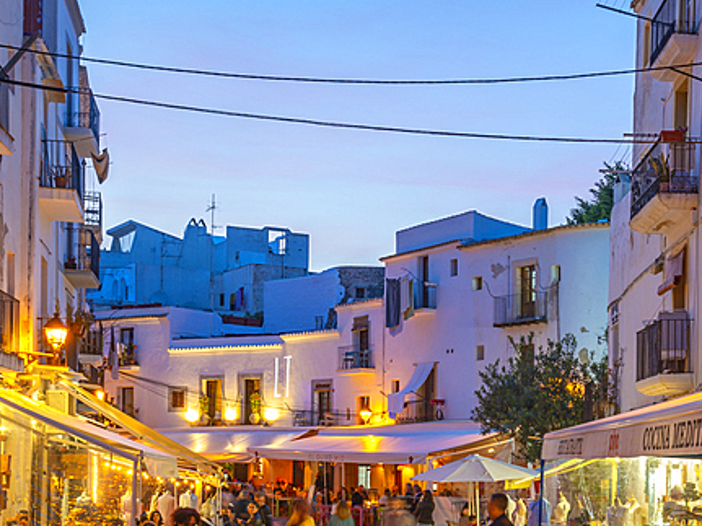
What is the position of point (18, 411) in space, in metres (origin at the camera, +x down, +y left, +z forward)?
(1.81, 4.00, 16.28)

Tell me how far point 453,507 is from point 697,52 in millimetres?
15872

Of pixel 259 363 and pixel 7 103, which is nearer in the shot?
pixel 7 103

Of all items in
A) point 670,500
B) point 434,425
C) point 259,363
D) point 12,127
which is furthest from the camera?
point 259,363

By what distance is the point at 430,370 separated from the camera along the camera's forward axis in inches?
1745

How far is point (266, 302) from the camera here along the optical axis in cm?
5710

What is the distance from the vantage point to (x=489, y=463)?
78.7 feet

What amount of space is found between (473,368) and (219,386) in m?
13.4

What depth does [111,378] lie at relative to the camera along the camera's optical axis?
54.6m

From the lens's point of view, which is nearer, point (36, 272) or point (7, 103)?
point (7, 103)

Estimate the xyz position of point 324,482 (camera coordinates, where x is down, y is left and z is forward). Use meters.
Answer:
(8.13, 0.97, 48.63)

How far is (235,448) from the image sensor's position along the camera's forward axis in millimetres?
34308

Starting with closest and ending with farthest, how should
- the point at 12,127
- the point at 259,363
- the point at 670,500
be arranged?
the point at 670,500 → the point at 12,127 → the point at 259,363

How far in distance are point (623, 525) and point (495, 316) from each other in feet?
74.7

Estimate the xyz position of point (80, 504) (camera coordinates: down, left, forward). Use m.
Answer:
(3.81, 4.25, 21.01)

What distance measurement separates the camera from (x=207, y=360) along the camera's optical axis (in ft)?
173

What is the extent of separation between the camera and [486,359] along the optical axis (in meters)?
42.6

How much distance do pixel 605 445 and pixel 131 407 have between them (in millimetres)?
44597

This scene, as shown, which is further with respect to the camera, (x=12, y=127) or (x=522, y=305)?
(x=522, y=305)

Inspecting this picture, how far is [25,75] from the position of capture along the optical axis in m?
24.7

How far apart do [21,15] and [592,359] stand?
19.7 meters

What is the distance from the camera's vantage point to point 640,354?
22.1 meters

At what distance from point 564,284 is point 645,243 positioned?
14.6 meters
